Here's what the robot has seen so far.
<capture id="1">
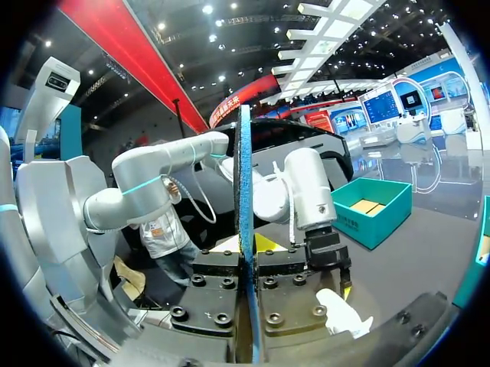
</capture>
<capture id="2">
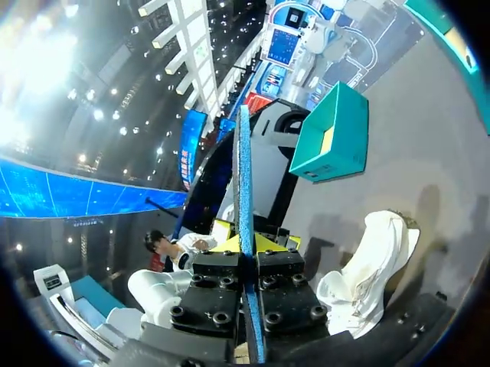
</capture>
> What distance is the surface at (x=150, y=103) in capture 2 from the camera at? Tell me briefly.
It's 467 cm away.
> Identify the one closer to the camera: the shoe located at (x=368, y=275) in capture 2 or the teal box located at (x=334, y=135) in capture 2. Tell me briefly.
The shoe.
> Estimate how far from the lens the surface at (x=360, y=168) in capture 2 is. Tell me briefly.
About 40 cm.
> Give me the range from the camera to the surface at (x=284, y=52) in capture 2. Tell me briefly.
Approximately 534 cm.
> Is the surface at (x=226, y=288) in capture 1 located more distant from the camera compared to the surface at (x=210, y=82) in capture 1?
no
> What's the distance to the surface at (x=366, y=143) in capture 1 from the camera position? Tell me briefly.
499 cm from the camera.
